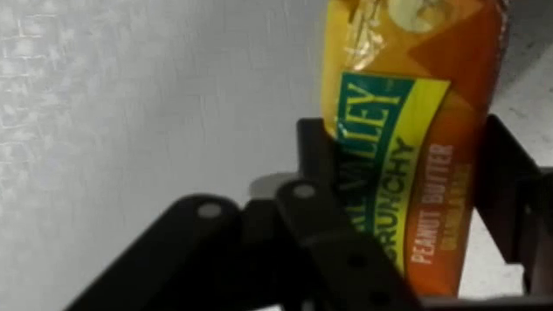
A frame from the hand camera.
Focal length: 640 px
What's the camera depth reading for the spot at pixel (330, 290)?
Options: 9 centimeters | 6 centimeters
=> 9 centimeters
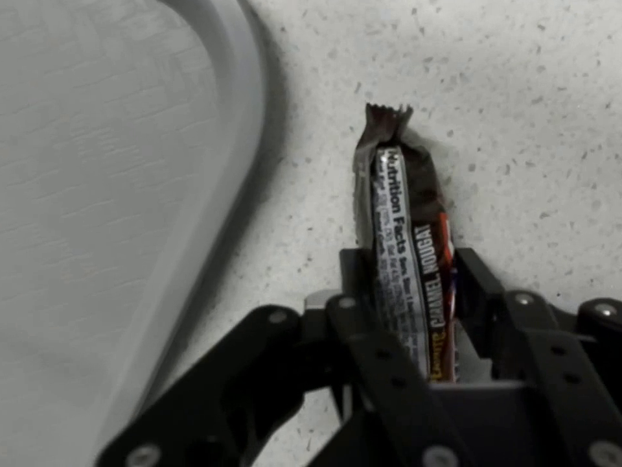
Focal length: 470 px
What's the camera depth reading for the spot at pixel (167, 360)?
Options: 9 centimeters | 13 centimeters | 28 centimeters | 19 centimeters
=> 19 centimeters
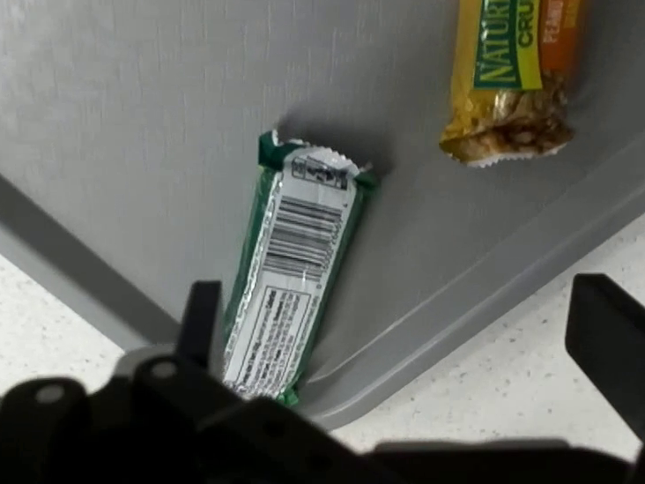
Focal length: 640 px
What's the camera depth reading for the spot at pixel (585, 229)?
Options: 28 centimeters | 6 centimeters | 13 centimeters
=> 28 centimeters
